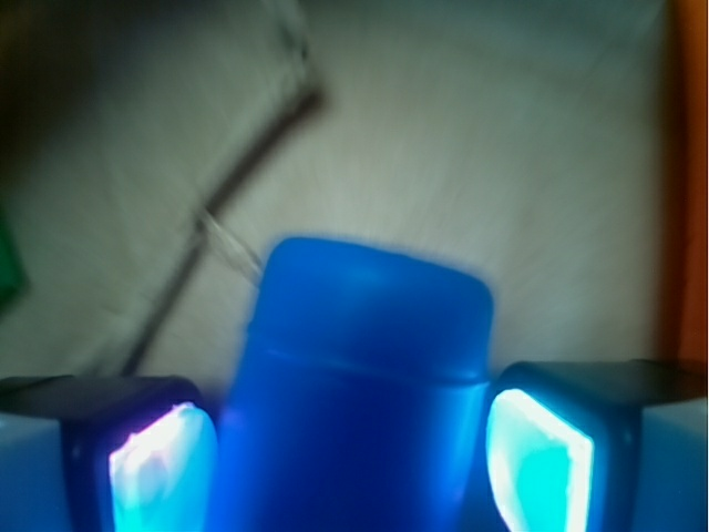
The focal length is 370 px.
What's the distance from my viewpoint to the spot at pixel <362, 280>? 7.6 cm.
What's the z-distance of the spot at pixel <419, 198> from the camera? 7.7 cm.
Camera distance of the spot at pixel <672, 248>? 7.4 cm.
